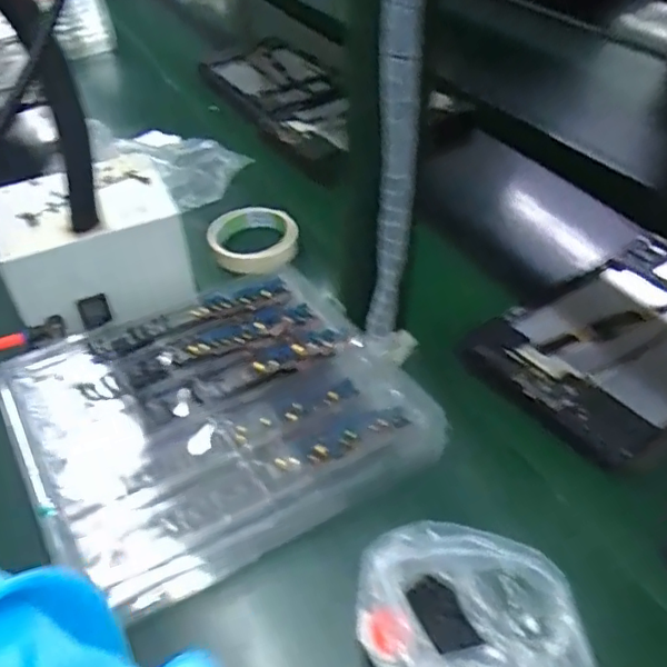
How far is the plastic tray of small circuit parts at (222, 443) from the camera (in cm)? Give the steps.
Opposite edges: (31, 506), (412, 341)
True span ≈ 32.2 cm
Span in the image = √((412 − 31)² + (506 − 341)²) = 415 px
Focal length ≈ 640 px
Distance from the camera = focal length × true span ÷ span in the image = 640 × 32.2 ÷ 415 = 49.7 cm
